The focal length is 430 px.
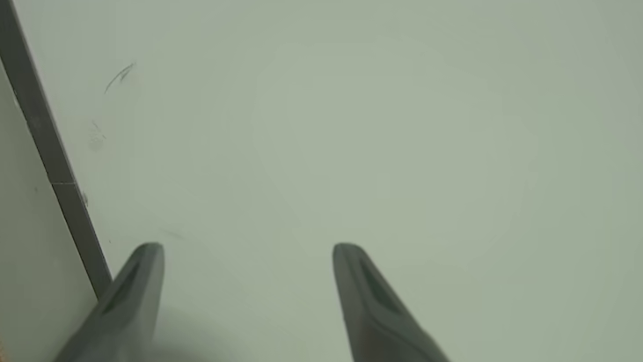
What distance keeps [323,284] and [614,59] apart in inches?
18.35

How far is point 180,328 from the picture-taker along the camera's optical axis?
0.779 metres

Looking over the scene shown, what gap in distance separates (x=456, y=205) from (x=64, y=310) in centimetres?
63.2

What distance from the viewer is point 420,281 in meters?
0.677

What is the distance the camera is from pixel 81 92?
1.832 ft

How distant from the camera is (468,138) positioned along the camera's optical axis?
1.849 ft

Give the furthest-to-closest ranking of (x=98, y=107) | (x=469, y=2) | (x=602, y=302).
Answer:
(x=602, y=302) > (x=98, y=107) > (x=469, y=2)

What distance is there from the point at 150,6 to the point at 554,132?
0.503m

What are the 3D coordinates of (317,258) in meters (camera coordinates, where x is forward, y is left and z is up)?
(0.669, 0.006, -0.119)

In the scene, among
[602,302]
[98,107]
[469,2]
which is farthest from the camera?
[602,302]

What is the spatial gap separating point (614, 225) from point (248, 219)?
488 millimetres

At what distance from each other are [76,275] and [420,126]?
607 millimetres

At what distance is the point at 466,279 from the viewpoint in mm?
670

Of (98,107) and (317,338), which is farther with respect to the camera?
(317,338)

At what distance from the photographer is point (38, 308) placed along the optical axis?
0.595 meters

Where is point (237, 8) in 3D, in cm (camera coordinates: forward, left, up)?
(49.9, 9.6, 20.0)

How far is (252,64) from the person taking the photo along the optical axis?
53.0 cm

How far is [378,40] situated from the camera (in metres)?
0.511

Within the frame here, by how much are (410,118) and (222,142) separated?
24.4 centimetres

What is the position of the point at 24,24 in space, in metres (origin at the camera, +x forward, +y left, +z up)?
(0.516, 0.386, 0.207)

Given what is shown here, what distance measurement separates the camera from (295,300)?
2.352ft

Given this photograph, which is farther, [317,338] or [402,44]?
[317,338]

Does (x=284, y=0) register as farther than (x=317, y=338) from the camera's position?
No
